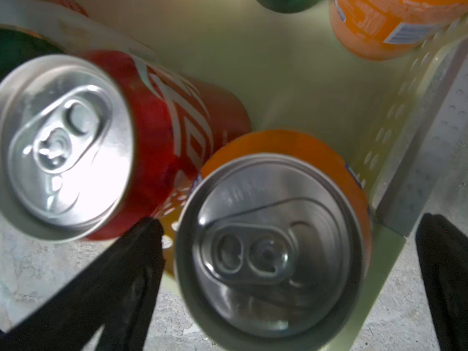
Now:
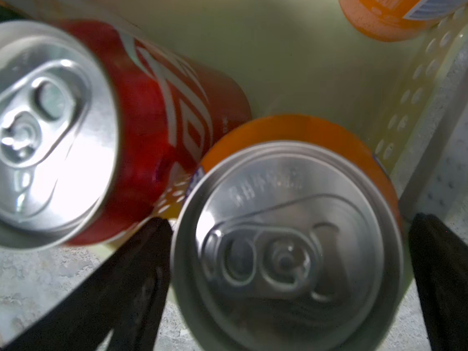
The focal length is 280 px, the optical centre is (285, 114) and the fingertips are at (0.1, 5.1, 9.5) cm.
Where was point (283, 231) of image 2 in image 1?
[266, 228]
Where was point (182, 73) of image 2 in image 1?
[186, 93]
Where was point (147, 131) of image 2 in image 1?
[156, 144]
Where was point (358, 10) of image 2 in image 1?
[346, 34]
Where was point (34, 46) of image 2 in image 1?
[66, 73]
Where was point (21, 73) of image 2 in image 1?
[56, 96]
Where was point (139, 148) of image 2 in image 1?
[149, 158]
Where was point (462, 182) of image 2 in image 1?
[430, 191]
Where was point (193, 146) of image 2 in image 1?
[194, 155]
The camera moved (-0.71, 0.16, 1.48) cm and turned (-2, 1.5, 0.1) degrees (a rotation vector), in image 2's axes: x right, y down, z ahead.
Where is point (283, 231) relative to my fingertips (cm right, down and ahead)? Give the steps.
Match in image 1: (266, 228)
Lens distortion: small
With the camera's turn undone = (266, 228) rotated by (2, -1.5, -0.1) degrees = (259, 217)
Shift in x = 259 - 283 = -24 px
Pixels from centre = 259 - 285 = -26 px
Depth = (focal length × move right - pixels from centre × move ahead) / shift = (280 × (-0.71) - (-26) × 1.48) / (-24) = (-198.8 - (-38.48)) / (-24) = -160.32 / (-24) = 6.7 cm
Right of the camera ≈ 0.0 cm
Down from the camera ≈ 2.6 cm
From the fingertips = (right, down, depth) - fingertips = (0.0, 2.6, 6.7) - (0.1, 5.1, 9.5) = (-0.1, -2.5, -2.8) cm
Would closing now pinch that exact spot? no
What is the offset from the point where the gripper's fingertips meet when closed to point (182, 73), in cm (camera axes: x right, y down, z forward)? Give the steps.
Match in image 1: (186, 93)
Lens distortion: small, but non-square pixels can throw off triangulation
Depth ≈ 10.7 cm
Right of the camera ≈ -3.9 cm
Down from the camera ≈ -1.4 cm
From the fingertips = (right, down, depth) - fingertips = (-3.9, -1.4, 10.7) - (0.1, 5.1, 9.5) = (-4.0, -6.5, 1.2) cm
Would closing now pinch that exact spot? no
